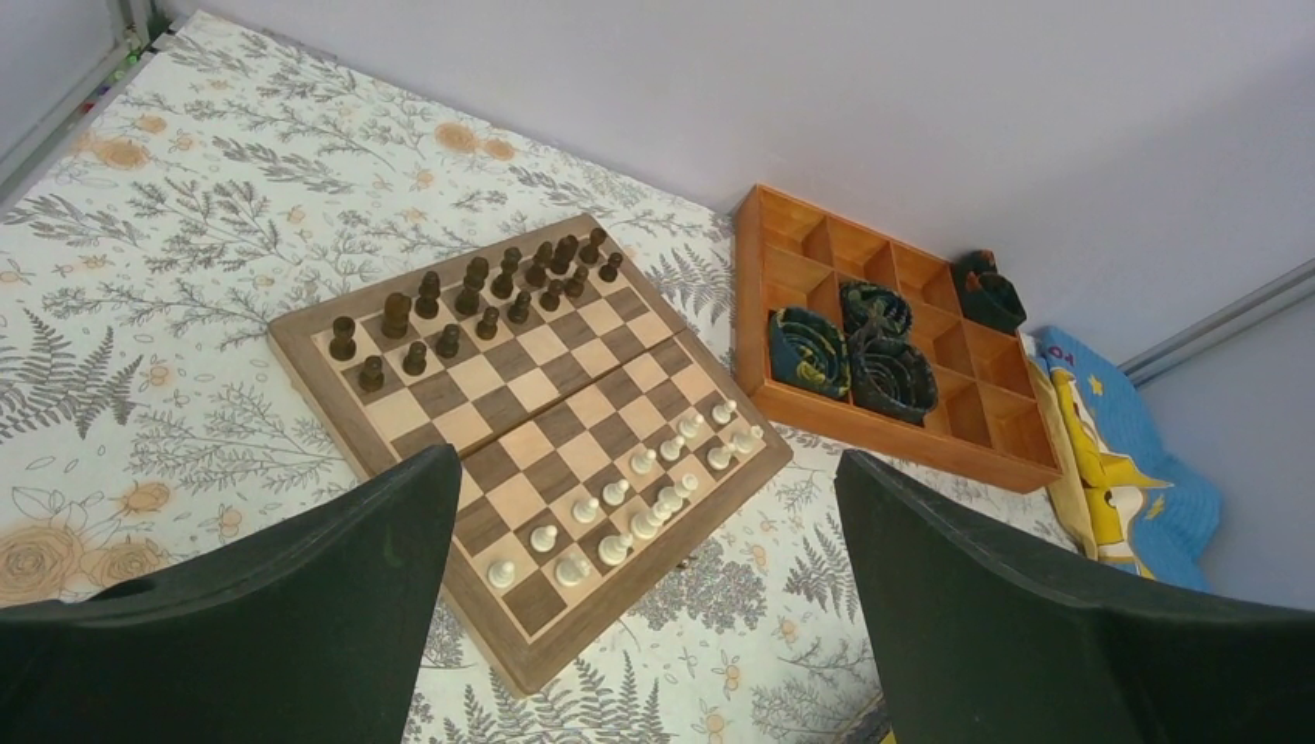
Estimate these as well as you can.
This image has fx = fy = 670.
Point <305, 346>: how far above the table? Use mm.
26
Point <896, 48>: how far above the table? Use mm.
223
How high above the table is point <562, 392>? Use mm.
26
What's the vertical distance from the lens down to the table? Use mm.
443
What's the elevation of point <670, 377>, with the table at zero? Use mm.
25
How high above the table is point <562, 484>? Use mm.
25
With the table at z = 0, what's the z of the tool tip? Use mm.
318
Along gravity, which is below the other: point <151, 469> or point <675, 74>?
point <151, 469>
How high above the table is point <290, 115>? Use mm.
0
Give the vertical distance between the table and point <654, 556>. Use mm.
23
